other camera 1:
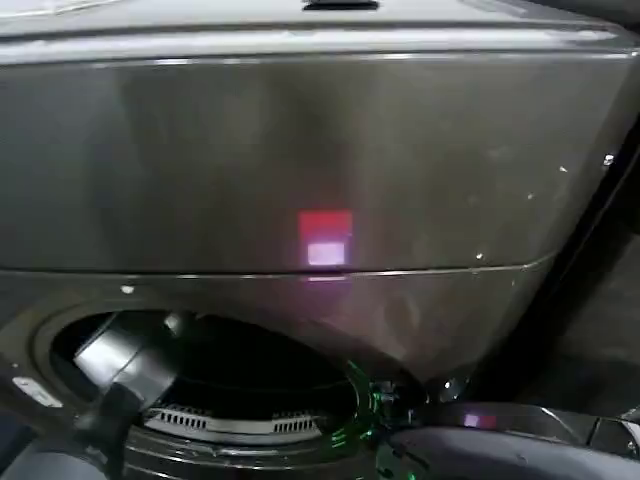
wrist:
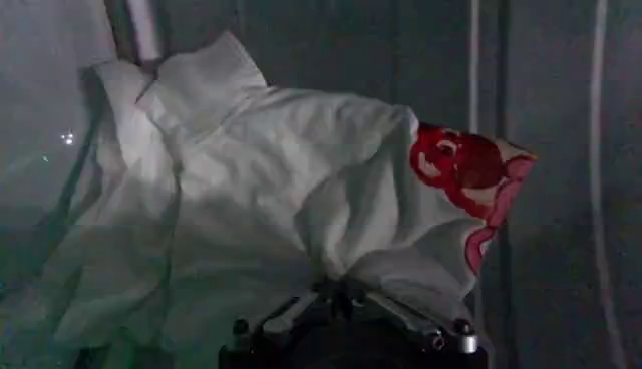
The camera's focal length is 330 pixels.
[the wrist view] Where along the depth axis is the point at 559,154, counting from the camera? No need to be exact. around 20 centimeters
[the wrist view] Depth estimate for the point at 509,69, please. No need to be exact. around 20 centimeters
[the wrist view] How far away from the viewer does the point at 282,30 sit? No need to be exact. around 20 centimeters
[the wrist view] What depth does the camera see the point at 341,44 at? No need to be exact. around 20 centimeters
